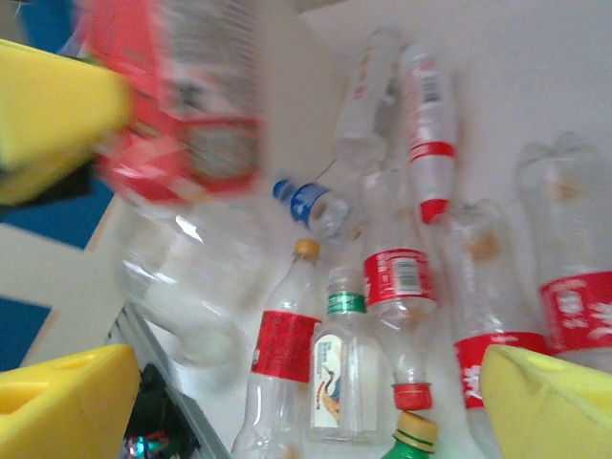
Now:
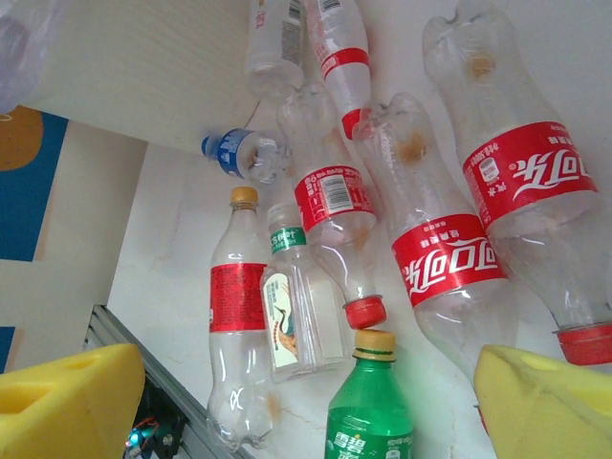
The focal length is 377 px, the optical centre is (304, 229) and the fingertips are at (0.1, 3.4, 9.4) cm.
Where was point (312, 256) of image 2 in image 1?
[369, 327]
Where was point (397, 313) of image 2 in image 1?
[443, 405]
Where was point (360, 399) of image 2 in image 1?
out of view
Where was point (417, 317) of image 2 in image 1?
[470, 421]
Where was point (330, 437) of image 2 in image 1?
out of view
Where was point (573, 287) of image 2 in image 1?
out of view
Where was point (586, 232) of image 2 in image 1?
out of view
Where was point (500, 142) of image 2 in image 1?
[587, 280]
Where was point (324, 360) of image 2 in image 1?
[363, 432]
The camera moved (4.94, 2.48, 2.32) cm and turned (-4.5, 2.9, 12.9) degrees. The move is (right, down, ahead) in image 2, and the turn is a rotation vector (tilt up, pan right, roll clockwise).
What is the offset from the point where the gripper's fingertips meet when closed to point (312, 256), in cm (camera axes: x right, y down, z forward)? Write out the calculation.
Same point in image 1: (369, 327)
Lens distortion: small
Without the rotation = (369, 327) rotated by (4.5, -2.9, -12.9) degrees = (365, 281)
Disparity in x = 365 - 312 = 53 px
Pixels from centre = 365 - 304 = 61 px
Depth = (focal length × move right - pixels from centre × move ahead) / disparity = (377 × 4.94 - 61 × 2.32) / 53 = (1862.38 - 141.52) / 53 = 1720.86 / 53 = 32.5 cm
Right of the camera = (x - centre x) × depth / focal length = (312 - 304) × 32.5 / 377 = 0.7 cm
Down from the camera = (y - centre y) × depth / focal length = (256 - 229) × 32.5 / 377 = 2.3 cm
From the fingertips = (right, down, depth) - fingertips = (0.7, 2.3, 32.5) - (0.1, 3.4, 9.4) = (0.6, -1.1, 23.1) cm
Between the fingers? no
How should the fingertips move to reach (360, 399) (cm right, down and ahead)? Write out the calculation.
Same point in image 1: out of view, so can't triangulate
Depth ≈ 26.0 cm
Right of the camera ≈ 4.0 cm
Down from the camera ≈ 11.8 cm
From the fingertips = (right, down, depth) - fingertips = (4.0, 11.8, 26.0) - (0.1, 3.4, 9.4) = (3.9, 8.4, 16.6) cm
Between the fingers? no
